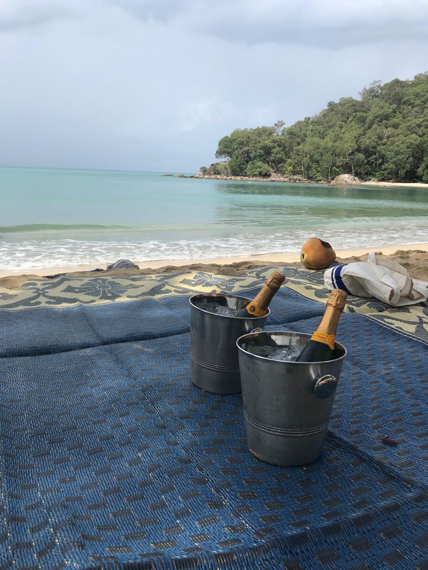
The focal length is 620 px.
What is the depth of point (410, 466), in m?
1.141
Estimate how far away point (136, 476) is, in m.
1.090
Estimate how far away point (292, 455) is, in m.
1.113
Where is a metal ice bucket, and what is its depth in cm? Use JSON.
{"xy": [286, 399], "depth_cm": 107.0}
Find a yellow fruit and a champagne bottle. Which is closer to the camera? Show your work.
Yellow fruit: at (317, 254), depth ≈ 284.7 cm
Champagne bottle: at (325, 331), depth ≈ 109.6 cm
Compare the depths: 109.6 < 284.7
Closer to the camera: champagne bottle
